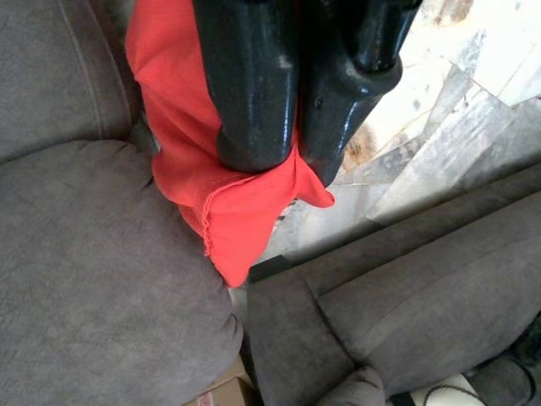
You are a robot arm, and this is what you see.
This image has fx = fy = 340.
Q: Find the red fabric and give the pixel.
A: <228, 211>
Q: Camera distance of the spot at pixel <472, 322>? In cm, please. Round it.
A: Somewhere near 89 centimeters.
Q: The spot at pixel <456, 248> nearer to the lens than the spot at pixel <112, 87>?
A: No.
